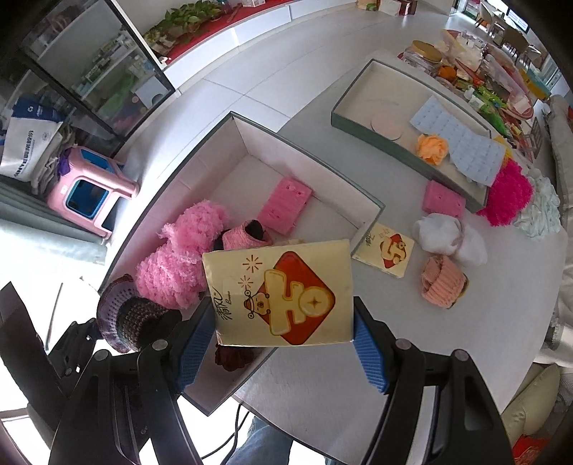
deeper object, the surface at (256, 251) vs the surface at (353, 149): the surface at (353, 149)
the surface at (293, 407) depth (from camera): 24 cm
the surface at (259, 224) z-depth: 24 cm
depth of the surface at (340, 122): 29 cm
nearest pick (the surface at (360, 288), the surface at (149, 314)): the surface at (149, 314)
est. distance the surface at (360, 288) to the surface at (149, 314): 23 cm
